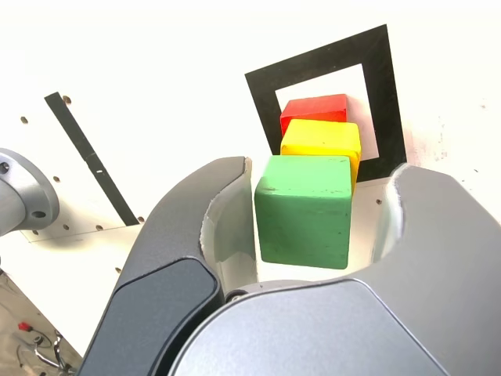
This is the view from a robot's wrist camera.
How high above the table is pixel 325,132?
Around 6.2 centimetres.
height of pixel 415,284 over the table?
Around 18.0 centimetres.
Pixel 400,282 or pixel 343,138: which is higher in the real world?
Pixel 400,282.
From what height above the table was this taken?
Around 22.8 centimetres.
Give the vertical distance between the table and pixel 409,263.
Around 17.4 centimetres.
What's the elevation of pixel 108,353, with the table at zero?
Around 20.2 centimetres.
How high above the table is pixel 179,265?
Around 18.1 centimetres.
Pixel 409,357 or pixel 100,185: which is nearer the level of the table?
Pixel 100,185.
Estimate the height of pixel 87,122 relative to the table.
Around 0.0 centimetres.
